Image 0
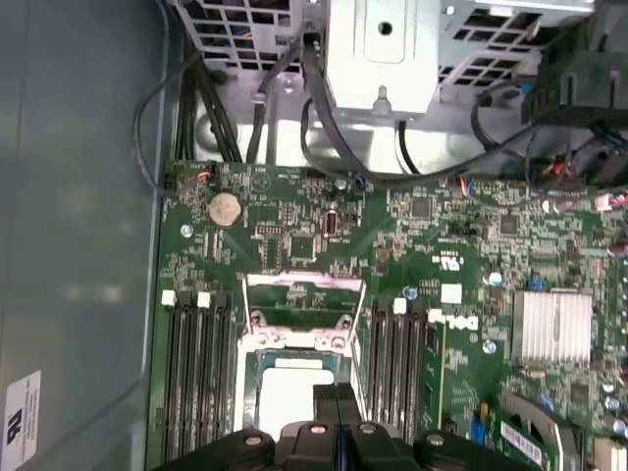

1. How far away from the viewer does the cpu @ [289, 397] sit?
23.3 cm
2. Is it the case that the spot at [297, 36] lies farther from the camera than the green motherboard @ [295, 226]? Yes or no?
no
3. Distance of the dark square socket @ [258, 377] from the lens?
23.7 cm
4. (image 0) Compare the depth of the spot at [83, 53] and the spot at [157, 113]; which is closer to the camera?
the spot at [83, 53]
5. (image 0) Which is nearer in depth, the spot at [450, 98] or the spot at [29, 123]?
the spot at [29, 123]
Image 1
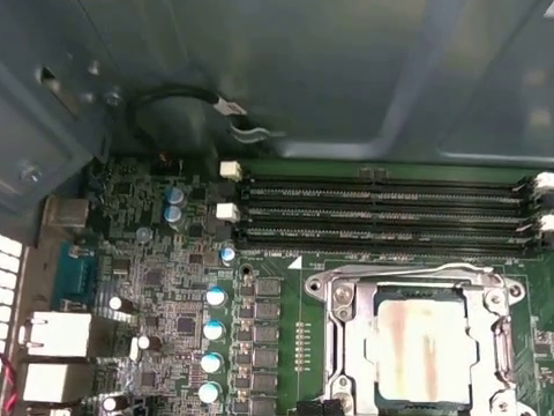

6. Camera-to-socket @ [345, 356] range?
19.5 cm
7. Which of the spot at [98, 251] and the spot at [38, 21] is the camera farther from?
the spot at [98, 251]
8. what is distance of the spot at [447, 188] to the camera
22.2 cm
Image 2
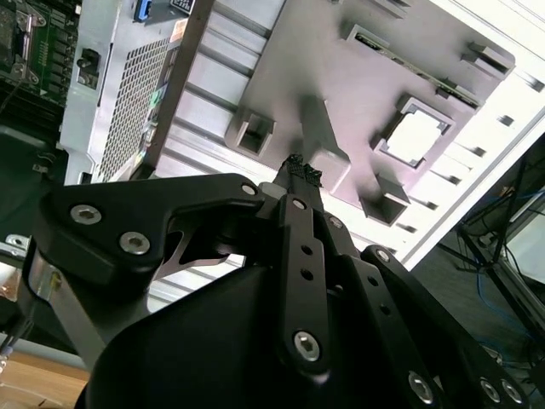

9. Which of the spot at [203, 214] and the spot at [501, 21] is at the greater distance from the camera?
the spot at [501, 21]
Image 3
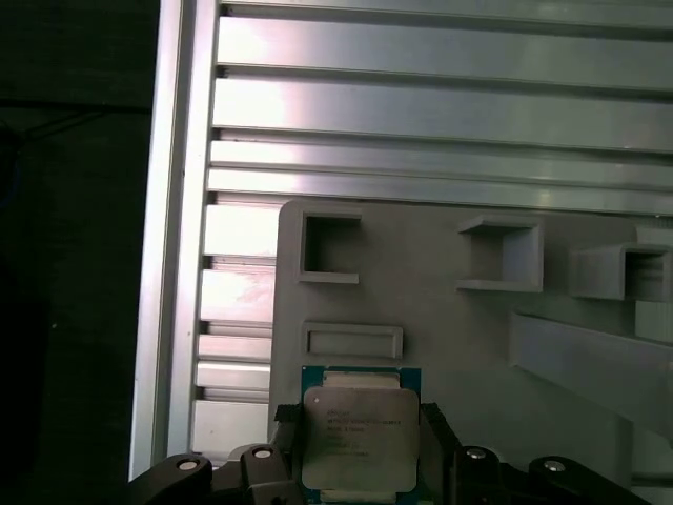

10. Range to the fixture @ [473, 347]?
24.8 cm
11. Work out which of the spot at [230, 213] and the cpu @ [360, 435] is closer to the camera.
the cpu @ [360, 435]
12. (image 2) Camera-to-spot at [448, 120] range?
33.3 cm
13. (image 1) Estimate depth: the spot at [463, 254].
21.2 cm
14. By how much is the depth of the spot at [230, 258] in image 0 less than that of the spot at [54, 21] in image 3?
86.4 cm
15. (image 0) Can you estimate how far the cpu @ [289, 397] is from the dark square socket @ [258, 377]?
2.3 cm
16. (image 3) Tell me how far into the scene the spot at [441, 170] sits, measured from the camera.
25.9 cm
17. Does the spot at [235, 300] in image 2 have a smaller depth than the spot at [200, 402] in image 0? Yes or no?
yes
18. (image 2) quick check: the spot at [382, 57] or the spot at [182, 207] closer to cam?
the spot at [182, 207]
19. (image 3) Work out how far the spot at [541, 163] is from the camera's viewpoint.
25.9 cm
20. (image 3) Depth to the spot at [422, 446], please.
14.4 cm
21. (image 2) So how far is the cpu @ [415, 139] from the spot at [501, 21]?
12.3 cm
